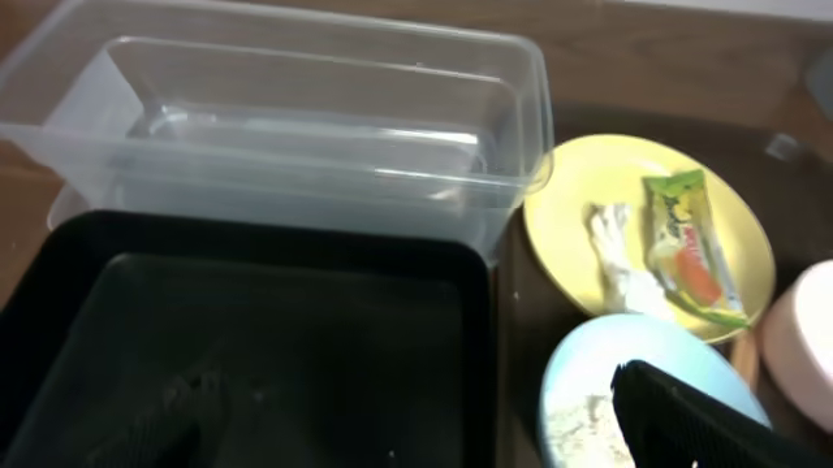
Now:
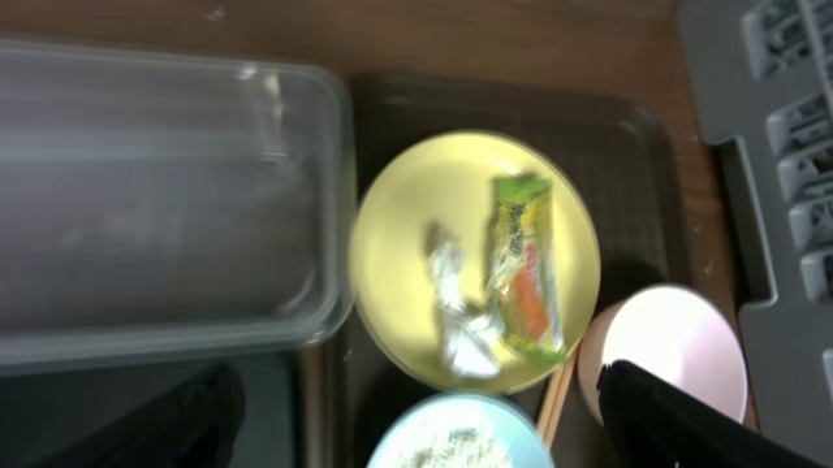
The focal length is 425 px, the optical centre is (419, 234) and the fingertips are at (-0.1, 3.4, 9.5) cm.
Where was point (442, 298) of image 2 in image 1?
[606, 259]
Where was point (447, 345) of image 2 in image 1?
[616, 291]
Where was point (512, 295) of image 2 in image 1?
[677, 267]
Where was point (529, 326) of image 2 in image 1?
[700, 294]
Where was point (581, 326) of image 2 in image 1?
[758, 303]
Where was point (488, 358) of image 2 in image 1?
[662, 306]
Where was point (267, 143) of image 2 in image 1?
[454, 131]
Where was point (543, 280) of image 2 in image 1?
[708, 255]
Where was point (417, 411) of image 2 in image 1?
[594, 320]
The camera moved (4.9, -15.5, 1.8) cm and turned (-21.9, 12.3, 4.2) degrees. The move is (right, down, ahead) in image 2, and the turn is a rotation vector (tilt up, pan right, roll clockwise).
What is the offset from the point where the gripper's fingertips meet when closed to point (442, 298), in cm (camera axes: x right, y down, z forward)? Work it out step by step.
In image 1: (606, 259)
Lens distortion: small
Without the rotation = (606, 259) rotated by (21.9, -12.3, -4.2) degrees = (507, 84)
Shift in y = 84 − 298 = -214 px
Pixels from centre = 84 − 234 = -150 px
Depth = (focal length × move down − pixels from centre × move ahead) ÷ shift = (425 × (-15.5) − (-150) × 1.8) ÷ (-214) = (-6587.5 − (-270)) ÷ (-214) = -6317.5 ÷ (-214) = 29.5 cm
Right of the camera = (x − centre x) × depth ÷ focal length = (442 − 419) × 29.5 ÷ 425 = 1.6 cm
Down from the camera = (y − centre y) × depth ÷ focal length = (298 − 234) × 29.5 ÷ 425 = 4.4 cm
From the fingertips = (right, down, depth) − fingertips = (1.6, 4.4, 29.5) − (-0.1, 3.4, 9.5) = (1.7, 1.0, 20.0) cm
If I closed now, would that point be between the fingertips? no
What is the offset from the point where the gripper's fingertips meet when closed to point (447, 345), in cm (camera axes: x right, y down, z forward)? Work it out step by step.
In image 1: (616, 291)
Lens distortion: small
Without the rotation = (616, 291) rotated by (21.9, -12.3, -4.2) degrees = (514, 116)
Shift in y = 116 − 345 = -229 px
Pixels from centre = 116 − 234 = -118 px
Depth = (focal length × move down − pixels from centre × move ahead) ÷ shift = (425 × (-15.5) − (-118) × 1.8) ÷ (-229) = (-6587.5 − (-212.4)) ÷ (-229) = -6375.1 ÷ (-229) = 27.8 cm
Right of the camera = (x − centre x) × depth ÷ focal length = (447 − 419) × 27.8 ÷ 425 = 1.8 cm
Down from the camera = (y − centre y) × depth ÷ focal length = (345 − 234) × 27.8 ÷ 425 = 7.3 cm
From the fingertips = (right, down, depth) − fingertips = (1.8, 7.3, 27.8) − (-0.1, 3.4, 9.5) = (1.9, 3.9, 18.3) cm
If I closed now, would that point be between the fingertips? no
